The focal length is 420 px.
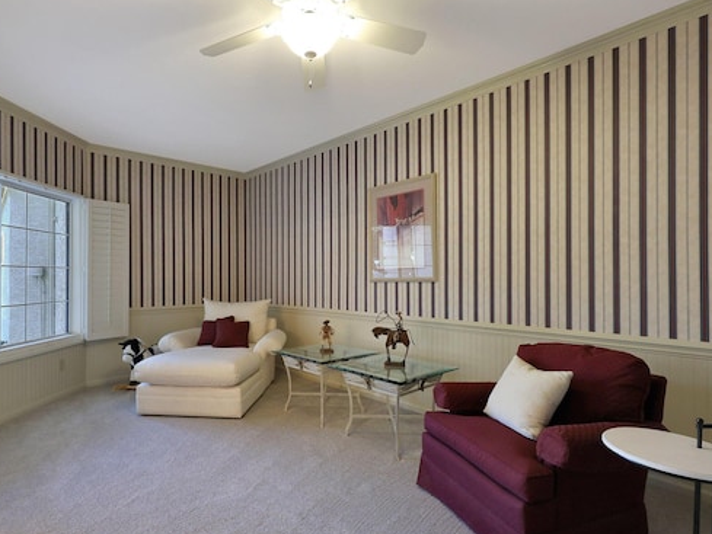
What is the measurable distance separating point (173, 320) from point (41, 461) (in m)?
2.58

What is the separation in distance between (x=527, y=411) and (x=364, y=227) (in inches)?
100

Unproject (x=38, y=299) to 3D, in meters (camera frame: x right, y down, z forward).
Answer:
(-3.12, 0.32, 3.86)

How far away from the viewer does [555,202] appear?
2.99 metres

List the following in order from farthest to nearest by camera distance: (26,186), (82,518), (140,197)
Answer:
(140,197)
(26,186)
(82,518)

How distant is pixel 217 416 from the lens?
11.4 ft

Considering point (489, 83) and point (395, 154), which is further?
point (395, 154)

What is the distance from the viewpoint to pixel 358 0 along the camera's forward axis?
90.8 inches

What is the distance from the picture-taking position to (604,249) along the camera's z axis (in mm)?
2778

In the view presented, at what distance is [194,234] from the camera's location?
526cm

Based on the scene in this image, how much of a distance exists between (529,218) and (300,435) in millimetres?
2350

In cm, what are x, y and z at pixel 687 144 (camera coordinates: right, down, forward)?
(185, -68, 250)

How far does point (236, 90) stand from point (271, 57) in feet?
1.88

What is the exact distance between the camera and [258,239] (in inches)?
219

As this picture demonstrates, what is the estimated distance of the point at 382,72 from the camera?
3042 millimetres

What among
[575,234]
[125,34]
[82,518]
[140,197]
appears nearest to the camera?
[82,518]

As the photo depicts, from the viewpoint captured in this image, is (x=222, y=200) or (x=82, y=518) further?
(x=222, y=200)

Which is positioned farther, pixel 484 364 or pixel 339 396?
pixel 339 396

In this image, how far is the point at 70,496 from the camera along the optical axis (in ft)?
7.13

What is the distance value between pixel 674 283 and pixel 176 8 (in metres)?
3.19

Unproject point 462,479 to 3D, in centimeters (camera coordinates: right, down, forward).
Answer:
(53, 107, 210)

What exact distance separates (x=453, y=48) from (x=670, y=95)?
1.27 metres

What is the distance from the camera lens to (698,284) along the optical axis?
2447mm
